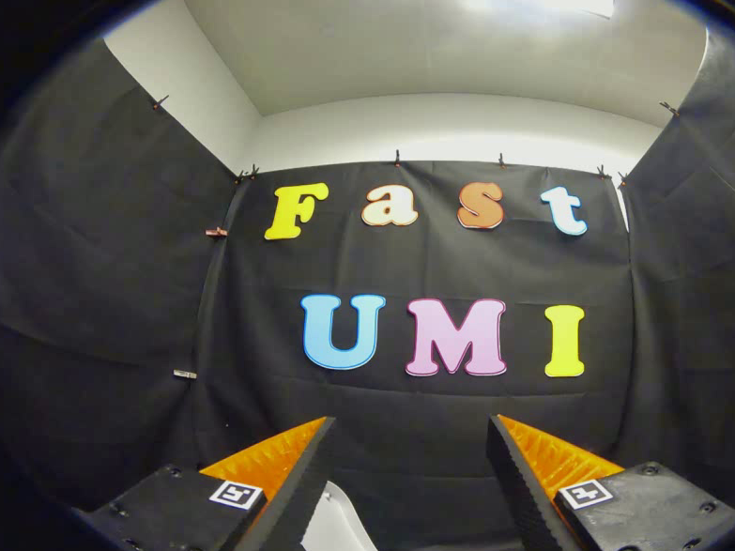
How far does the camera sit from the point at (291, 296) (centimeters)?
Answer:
Around 114.7 cm.
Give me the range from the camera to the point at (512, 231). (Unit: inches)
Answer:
The camera is 46.2 in from the point at (512, 231).
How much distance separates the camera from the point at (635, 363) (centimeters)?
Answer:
The depth is 76.4 cm.
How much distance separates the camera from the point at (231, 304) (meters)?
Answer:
Roughly 1.169 m from the viewpoint.
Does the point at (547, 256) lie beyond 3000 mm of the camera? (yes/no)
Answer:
no
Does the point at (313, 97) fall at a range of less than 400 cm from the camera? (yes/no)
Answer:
yes
